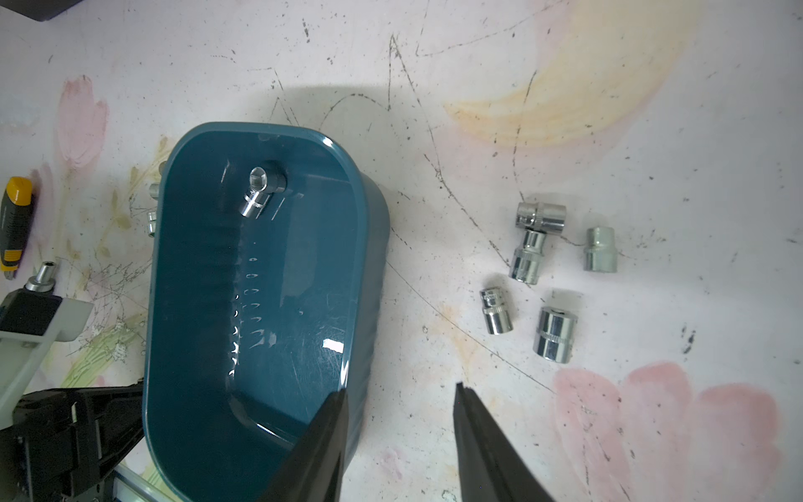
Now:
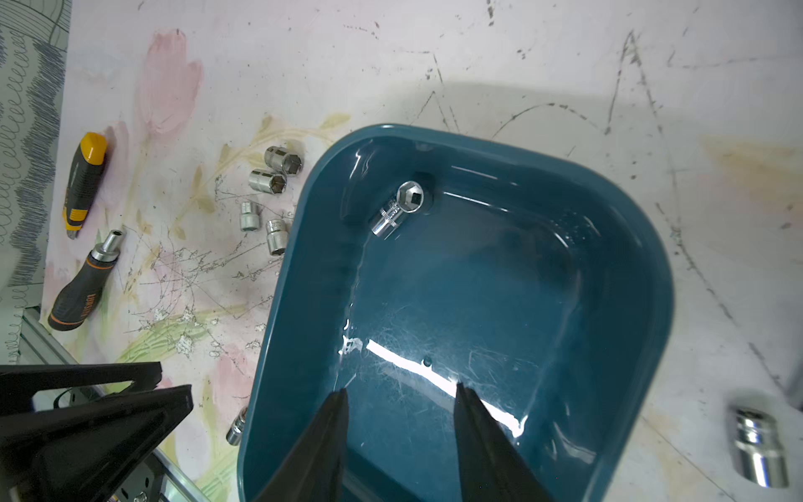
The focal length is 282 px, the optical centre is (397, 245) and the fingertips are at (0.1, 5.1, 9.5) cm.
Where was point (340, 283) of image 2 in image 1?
[224, 262]
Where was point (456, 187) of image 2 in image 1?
[303, 168]
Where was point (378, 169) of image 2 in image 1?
[234, 162]
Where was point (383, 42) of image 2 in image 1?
[239, 65]
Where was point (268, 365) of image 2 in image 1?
[155, 329]
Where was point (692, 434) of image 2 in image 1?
[469, 315]
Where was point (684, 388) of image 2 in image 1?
[460, 284]
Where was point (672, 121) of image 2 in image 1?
[424, 94]
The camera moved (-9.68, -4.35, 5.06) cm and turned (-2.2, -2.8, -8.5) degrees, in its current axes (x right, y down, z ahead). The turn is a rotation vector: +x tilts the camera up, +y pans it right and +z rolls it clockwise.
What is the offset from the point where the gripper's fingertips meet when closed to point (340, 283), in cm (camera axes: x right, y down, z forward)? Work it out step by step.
Same point in image 1: (224, 262)
Lens distortion: small
Without the rotation = (224, 262) rotated by (2.2, 2.8, 8.5) degrees = (243, 227)
Disparity in x = 243 - 340 = -97 px
Pixels from centre = 243 - 397 = -154 px
Depth = (focal length * move right - pixels from centre * move ahead) / disparity = (282 * (-9.68) - (-154) * 5.06) / (-97) = (-2729.76 - (-779.24)) / (-97) = -1950.52 / (-97) = 20.1 cm
Right of the camera ~ -4.0 cm
Down from the camera ~ 2.5 cm
From the fingertips = (right, down, depth) - fingertips = (-4.0, 2.5, 20.1) - (0.1, 5.1, 9.5) = (-4.1, -2.6, 10.6) cm
Between the fingers? no
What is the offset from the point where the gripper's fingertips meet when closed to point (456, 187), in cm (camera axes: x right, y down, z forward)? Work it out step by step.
Same point in image 1: (303, 168)
Lens distortion: small
Without the rotation = (303, 168) rotated by (2.2, 2.8, 8.5) degrees = (330, 145)
Disparity in x = 330 - 456 = -126 px
Pixels from centre = 330 - 397 = -67 px
Depth = (focal length * move right - pixels from centre * move ahead) / disparity = (282 * (-9.68) - (-67) * 5.06) / (-126) = (-2729.76 - (-339.02)) / (-126) = -2390.74 / (-126) = 19.0 cm
Right of the camera ~ 4.0 cm
Down from the camera ~ -3.7 cm
From the fingertips = (right, down, depth) - fingertips = (4.0, -3.7, 19.0) - (0.1, 5.1, 9.5) = (3.9, -8.8, 9.5) cm
Between the fingers? no
